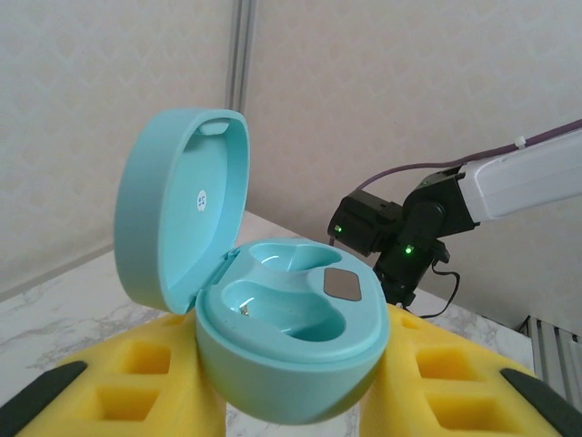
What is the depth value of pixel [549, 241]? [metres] About 0.616 m
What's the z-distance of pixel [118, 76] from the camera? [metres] About 0.557 m
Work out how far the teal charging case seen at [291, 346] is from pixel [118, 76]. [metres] About 0.618 m
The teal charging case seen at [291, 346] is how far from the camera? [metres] About 0.058 m
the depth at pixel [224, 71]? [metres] About 0.770 m
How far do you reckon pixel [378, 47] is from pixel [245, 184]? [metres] About 0.643 m
